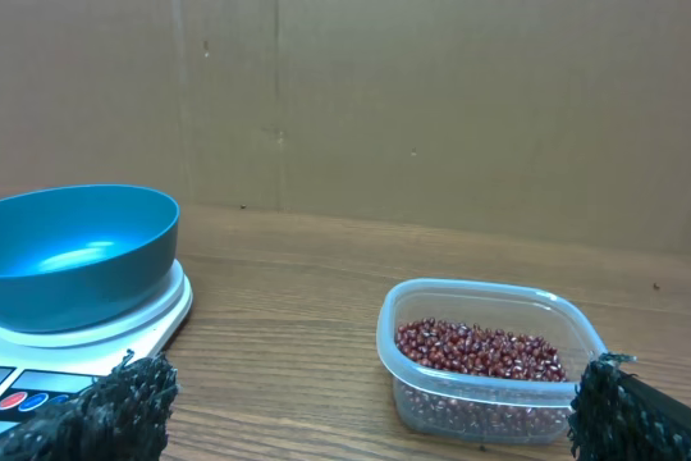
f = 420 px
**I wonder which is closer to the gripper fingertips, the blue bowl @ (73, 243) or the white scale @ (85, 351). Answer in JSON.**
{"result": "white scale"}

